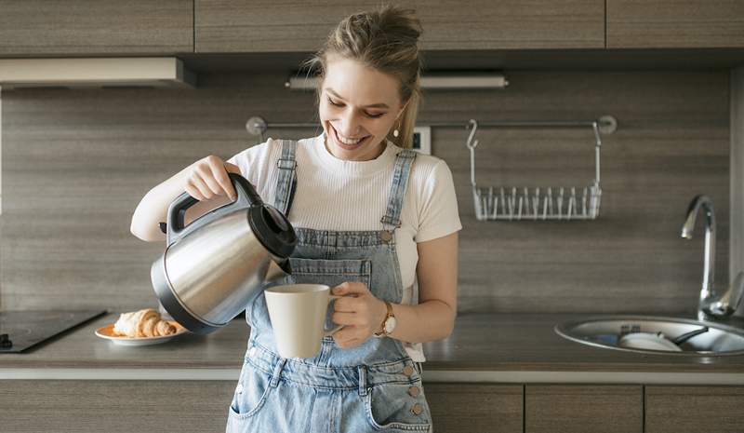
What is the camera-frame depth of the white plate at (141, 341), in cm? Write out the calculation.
Opposite edges: (96, 329), (187, 333)
Actual size parallel to the image plane ≈ 20.9 cm
Size in the image = √((187 − 96)² + (333 − 329)²) = 91 px
Focal length ≈ 710 px
Depth = focal length × actual size ÷ size in the image = 710 × 20.9 ÷ 91 = 163.1 cm
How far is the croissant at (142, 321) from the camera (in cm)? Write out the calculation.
Opposite edges: (113, 325), (179, 325)
Actual size parallel to the image plane ≈ 15.4 cm
Size in the image = 179 − 113 = 66 px
Depth = focal length × actual size ÷ size in the image = 710 × 15.4 ÷ 66 = 165.7 cm
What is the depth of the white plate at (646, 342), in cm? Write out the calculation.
Opposite edges: (619, 344), (680, 348)
Actual size parallel to the image plane ≈ 15.4 cm
Size in the image = √((680 − 619)² + (348 − 344)²) = 61 px
Depth = focal length × actual size ÷ size in the image = 710 × 15.4 ÷ 61 = 179.2 cm
